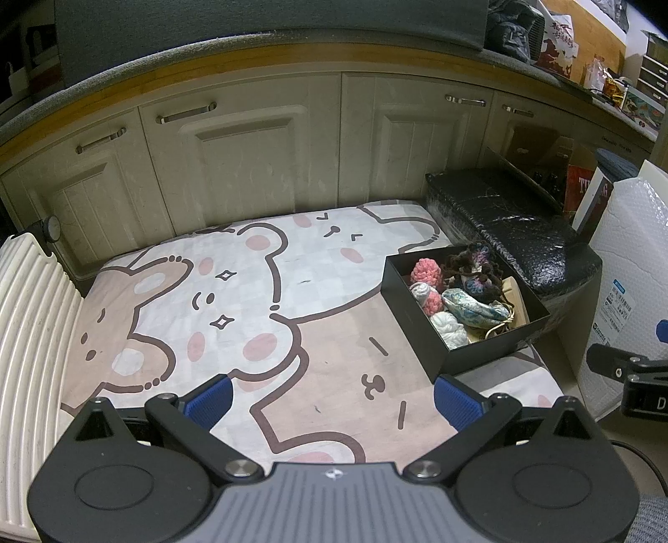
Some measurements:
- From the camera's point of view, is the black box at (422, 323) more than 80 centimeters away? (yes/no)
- No
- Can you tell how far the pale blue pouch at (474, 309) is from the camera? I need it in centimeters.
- 36.7 centimeters
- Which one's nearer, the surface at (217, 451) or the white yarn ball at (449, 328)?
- The surface at (217, 451)
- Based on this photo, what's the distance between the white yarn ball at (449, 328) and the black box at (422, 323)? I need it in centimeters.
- 3.5 centimeters
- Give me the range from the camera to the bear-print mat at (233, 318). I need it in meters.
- 0.443 meters
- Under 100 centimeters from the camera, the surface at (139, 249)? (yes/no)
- Yes
